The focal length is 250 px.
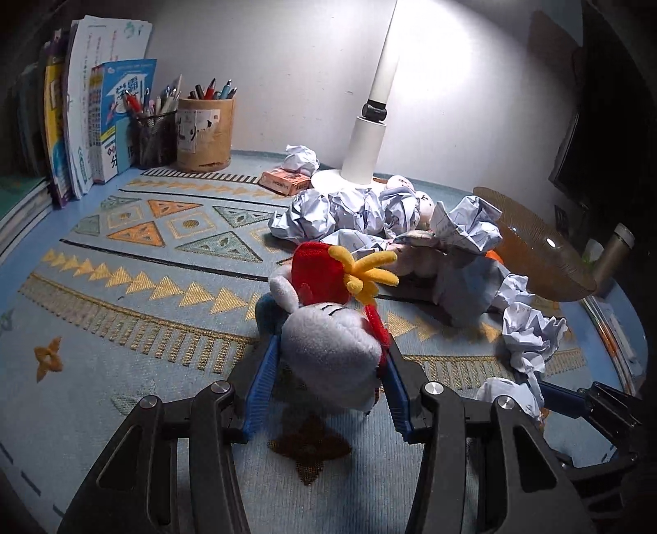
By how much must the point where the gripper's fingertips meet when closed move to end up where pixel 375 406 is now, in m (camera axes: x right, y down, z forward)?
(0.031, 0.047, 0.009)

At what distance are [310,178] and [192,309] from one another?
25.5cm

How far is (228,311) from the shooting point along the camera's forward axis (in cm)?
17.1

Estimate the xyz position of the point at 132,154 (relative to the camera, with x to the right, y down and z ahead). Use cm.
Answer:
(-35.6, -22.1, 32.3)

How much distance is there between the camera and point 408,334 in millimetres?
189

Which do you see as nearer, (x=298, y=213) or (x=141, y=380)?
(x=141, y=380)

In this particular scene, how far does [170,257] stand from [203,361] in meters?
0.112

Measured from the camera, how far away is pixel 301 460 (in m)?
0.107

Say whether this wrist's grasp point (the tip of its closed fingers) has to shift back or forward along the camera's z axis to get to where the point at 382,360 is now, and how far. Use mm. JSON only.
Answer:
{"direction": "back", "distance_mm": 34}

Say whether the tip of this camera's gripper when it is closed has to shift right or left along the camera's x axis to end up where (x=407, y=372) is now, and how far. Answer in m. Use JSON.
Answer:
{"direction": "right", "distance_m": 0.031}

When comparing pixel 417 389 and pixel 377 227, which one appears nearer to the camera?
pixel 417 389

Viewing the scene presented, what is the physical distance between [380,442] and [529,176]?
0.597 metres

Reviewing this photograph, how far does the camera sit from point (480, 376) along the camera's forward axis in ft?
0.545

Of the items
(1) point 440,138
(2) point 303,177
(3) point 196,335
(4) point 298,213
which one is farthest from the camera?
(1) point 440,138

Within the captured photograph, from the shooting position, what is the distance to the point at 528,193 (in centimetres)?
42.1

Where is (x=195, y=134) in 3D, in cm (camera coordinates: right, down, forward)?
(-19.3, -20.7, 29.6)

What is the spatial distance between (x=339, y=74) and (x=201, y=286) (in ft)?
1.255

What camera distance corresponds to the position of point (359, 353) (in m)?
0.090

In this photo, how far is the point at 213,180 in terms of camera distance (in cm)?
32.7

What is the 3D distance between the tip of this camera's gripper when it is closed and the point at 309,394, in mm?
39

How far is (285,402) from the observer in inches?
5.18

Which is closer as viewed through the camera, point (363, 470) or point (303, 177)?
point (363, 470)

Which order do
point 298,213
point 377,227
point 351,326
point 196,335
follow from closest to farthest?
point 351,326 → point 196,335 → point 298,213 → point 377,227

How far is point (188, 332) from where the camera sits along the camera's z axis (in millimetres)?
150

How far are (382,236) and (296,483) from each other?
0.239m

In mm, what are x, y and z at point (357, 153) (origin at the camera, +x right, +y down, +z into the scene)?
(46, -177, 338)

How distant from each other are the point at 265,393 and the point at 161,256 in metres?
0.177
